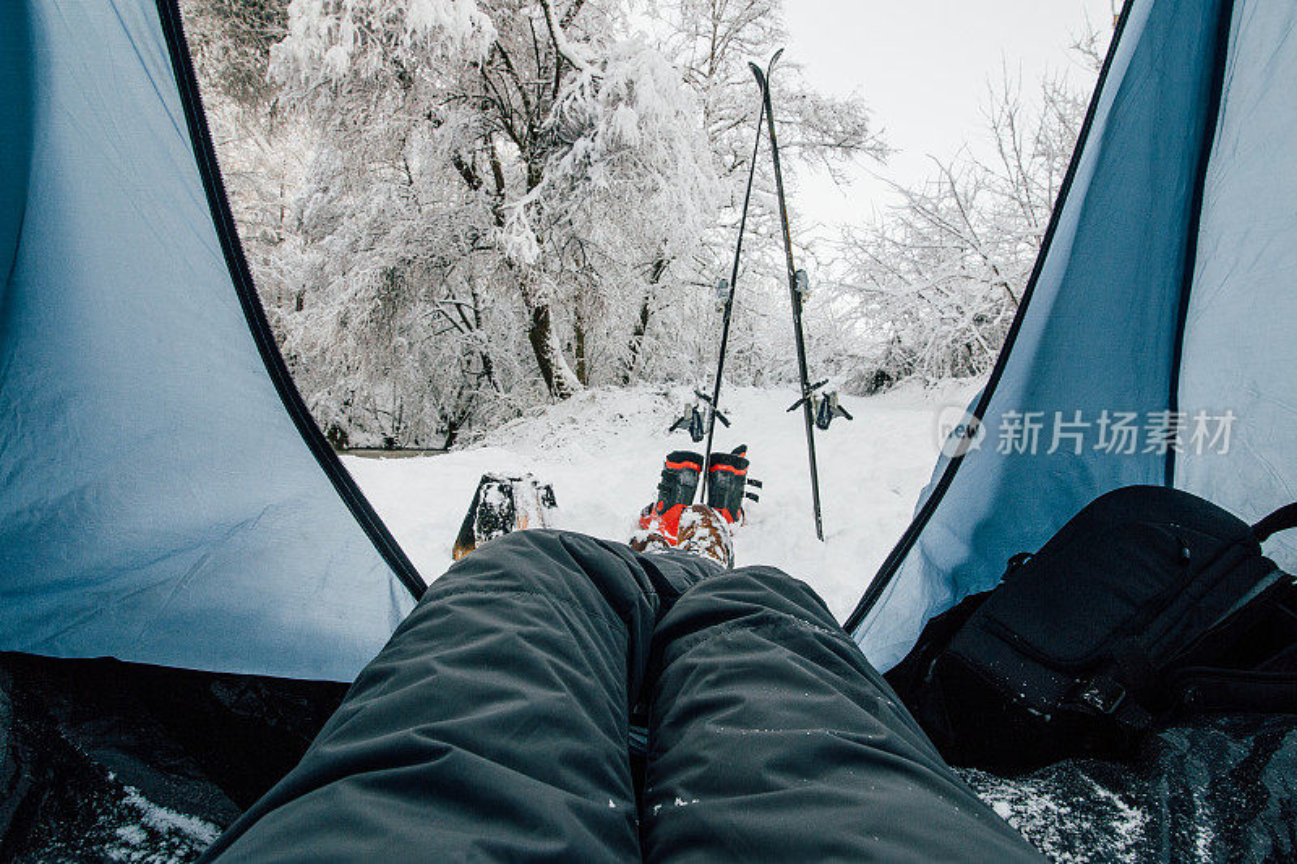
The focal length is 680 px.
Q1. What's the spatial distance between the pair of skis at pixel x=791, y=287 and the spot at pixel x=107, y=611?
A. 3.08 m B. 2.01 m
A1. B

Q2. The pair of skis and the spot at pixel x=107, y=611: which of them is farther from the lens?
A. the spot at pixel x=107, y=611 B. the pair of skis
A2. B

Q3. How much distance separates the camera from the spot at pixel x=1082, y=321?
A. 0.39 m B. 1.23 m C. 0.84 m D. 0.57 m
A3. B

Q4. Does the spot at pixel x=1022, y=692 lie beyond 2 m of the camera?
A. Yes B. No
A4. B

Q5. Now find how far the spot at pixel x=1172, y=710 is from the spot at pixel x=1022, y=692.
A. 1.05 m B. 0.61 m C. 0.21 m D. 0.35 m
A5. C

